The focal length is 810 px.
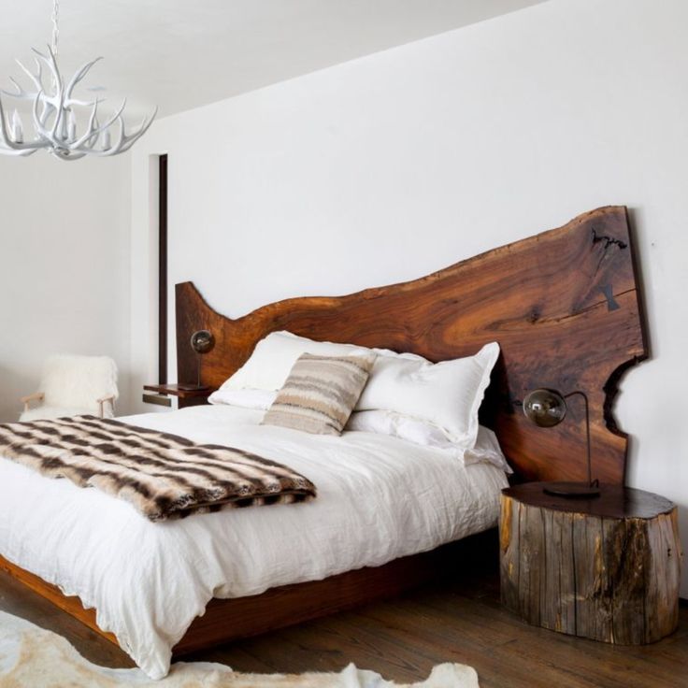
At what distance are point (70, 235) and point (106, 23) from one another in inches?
88.7

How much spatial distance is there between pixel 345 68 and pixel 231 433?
2167mm

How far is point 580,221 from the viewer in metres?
3.29

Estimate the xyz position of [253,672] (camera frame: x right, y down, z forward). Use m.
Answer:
(-0.27, 0.97, 2.39)

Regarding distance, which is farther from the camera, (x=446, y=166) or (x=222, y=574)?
(x=446, y=166)

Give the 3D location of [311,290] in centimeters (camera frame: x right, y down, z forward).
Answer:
(-18, -31, 461)

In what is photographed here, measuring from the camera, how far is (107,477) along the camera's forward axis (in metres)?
2.59

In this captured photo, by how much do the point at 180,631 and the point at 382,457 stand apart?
3.50 feet

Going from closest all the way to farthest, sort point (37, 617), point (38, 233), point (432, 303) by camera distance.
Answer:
1. point (37, 617)
2. point (432, 303)
3. point (38, 233)

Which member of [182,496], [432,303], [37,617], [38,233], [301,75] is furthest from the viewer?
[38,233]

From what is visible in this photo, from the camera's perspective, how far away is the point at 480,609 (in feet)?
9.62

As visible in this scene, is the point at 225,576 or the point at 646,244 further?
the point at 646,244

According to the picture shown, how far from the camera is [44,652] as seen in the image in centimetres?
248

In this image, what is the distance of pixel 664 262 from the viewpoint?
3096mm

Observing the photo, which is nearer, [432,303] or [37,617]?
[37,617]

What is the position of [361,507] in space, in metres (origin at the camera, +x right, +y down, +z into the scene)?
(0.06, 0.56, 2.79)

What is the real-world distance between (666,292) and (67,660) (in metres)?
2.45

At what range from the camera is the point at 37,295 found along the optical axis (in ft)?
18.5

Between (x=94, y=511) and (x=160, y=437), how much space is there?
31.1 inches

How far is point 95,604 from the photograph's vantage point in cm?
237

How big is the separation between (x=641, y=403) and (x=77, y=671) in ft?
7.29

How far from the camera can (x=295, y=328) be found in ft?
15.1

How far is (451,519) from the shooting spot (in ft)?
10.00
